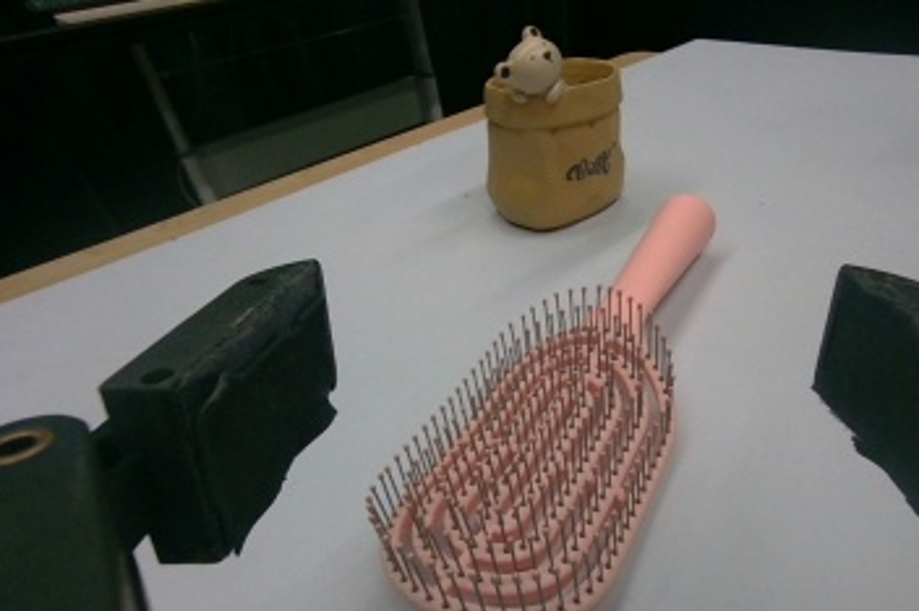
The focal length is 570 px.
What's the grasp width for the pink handle at (682, 228)?
A) 0.011 m
B) 0.023 m
B) 0.023 m
Is the pink handle at (682, 228) nearer the camera than the pink hairbrush at (507, 500), or is it the reverse?
A) the pink handle
B) the pink hairbrush
B) the pink hairbrush
Estimate how far from the lens the tan cup at (554, 150) is.
A) 1.142 m
B) 0.157 m
C) 0.304 m
D) 0.590 m
C) 0.304 m
